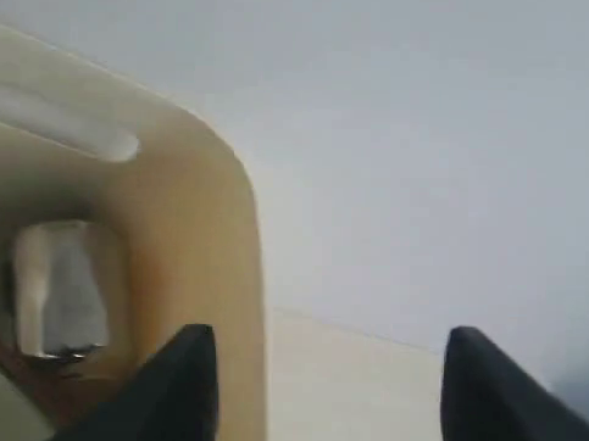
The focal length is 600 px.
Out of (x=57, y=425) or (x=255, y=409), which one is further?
(x=57, y=425)

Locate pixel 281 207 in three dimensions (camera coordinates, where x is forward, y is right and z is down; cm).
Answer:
(36.5, -0.8, -0.8)

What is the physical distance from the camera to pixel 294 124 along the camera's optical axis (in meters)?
0.32

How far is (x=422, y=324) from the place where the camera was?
0.49 metres

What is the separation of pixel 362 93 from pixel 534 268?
22.3 centimetres

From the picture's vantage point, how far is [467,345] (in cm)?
10.6

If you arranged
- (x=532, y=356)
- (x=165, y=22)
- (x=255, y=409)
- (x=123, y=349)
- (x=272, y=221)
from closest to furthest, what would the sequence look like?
(x=255, y=409) < (x=165, y=22) < (x=123, y=349) < (x=272, y=221) < (x=532, y=356)

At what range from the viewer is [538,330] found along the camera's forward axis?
518mm

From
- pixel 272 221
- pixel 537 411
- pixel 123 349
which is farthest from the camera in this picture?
pixel 272 221

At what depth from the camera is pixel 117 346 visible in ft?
0.99

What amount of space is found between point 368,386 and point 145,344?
0.21 meters

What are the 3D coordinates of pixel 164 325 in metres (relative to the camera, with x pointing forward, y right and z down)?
(0.311, -0.066, 0.053)

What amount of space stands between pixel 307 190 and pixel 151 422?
278 millimetres

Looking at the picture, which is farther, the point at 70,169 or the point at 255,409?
the point at 70,169

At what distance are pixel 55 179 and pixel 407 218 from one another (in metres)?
0.21

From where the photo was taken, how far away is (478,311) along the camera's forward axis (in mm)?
483

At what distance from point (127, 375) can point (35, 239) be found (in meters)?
0.08

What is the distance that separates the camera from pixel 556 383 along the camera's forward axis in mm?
608

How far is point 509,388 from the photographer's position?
9.1 centimetres

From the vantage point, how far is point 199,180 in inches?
12.17

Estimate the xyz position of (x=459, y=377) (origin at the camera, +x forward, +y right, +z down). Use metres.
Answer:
(0.106, 0.029, 0.028)

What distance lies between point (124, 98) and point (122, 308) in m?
0.11

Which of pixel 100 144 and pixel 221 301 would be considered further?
pixel 100 144
